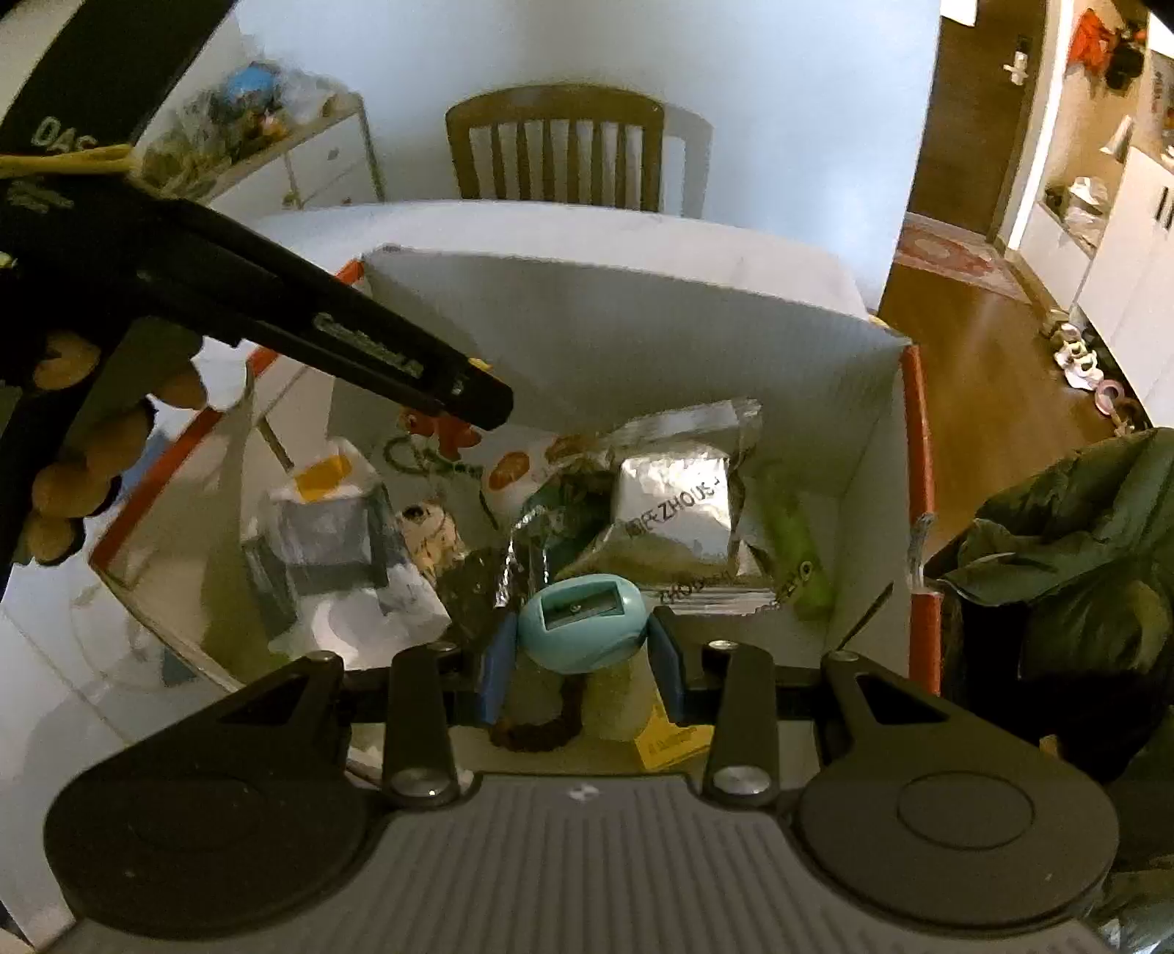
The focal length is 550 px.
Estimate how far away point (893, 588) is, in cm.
15.3
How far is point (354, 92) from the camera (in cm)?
98.8
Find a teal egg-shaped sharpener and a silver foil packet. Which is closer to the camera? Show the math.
Teal egg-shaped sharpener: at (584, 621), depth ≈ 12.3 cm
Silver foil packet: at (679, 500), depth ≈ 20.2 cm
Compare the depths: 12.3 < 20.2
Closer to the camera: teal egg-shaped sharpener
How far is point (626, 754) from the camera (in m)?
0.201
